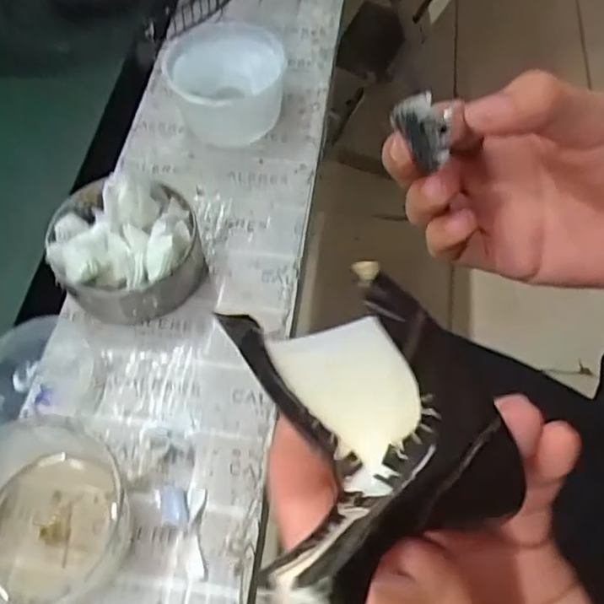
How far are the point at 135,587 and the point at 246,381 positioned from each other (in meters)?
0.162

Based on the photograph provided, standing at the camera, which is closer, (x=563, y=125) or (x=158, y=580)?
(x=563, y=125)

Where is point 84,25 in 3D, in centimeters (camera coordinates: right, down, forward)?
(-29.3, -37.3, 85.2)

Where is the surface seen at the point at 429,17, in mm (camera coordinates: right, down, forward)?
(293, -653, 1447)

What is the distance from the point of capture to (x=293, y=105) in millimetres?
690

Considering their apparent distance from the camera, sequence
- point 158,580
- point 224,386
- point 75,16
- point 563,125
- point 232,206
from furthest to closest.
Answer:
point 75,16
point 232,206
point 224,386
point 158,580
point 563,125

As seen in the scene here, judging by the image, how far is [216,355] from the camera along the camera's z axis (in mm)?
513

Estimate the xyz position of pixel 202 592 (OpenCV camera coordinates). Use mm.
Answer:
(-66, 192, 418)

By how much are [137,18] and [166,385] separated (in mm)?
536

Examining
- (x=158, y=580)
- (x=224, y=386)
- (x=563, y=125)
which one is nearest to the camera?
(x=563, y=125)

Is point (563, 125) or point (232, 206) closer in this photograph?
point (563, 125)

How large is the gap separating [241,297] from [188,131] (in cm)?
21.6

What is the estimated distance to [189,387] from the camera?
499mm

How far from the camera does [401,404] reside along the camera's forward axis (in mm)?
122

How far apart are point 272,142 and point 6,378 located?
33.4cm

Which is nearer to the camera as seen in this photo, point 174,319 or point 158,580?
point 158,580

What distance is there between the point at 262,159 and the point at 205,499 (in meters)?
0.333

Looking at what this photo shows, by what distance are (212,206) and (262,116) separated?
109 millimetres

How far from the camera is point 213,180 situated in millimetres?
629

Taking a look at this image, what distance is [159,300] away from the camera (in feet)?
1.671

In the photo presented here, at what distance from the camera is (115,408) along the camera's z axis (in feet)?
1.618

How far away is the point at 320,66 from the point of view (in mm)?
706

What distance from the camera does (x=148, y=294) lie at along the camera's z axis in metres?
0.491
